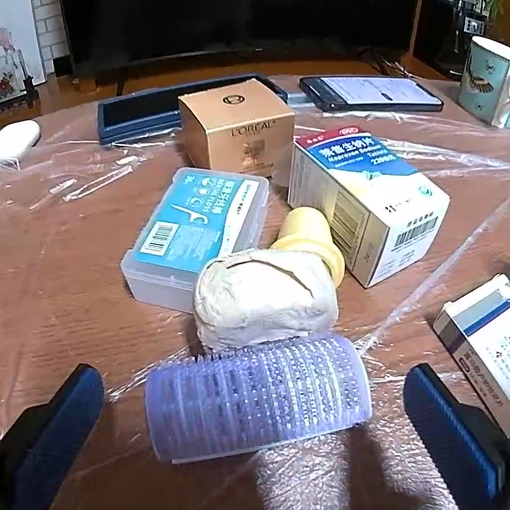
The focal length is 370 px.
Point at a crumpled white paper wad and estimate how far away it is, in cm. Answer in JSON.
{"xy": [264, 299], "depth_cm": 12.0}
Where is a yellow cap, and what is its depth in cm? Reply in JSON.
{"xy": [309, 238], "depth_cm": 15.7}
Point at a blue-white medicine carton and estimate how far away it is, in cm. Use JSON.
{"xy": [363, 202], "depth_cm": 15.8}
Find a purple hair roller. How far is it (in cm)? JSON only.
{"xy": [258, 395], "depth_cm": 10.9}
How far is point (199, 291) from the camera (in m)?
0.13
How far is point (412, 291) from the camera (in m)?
0.18
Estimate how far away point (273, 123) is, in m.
0.21
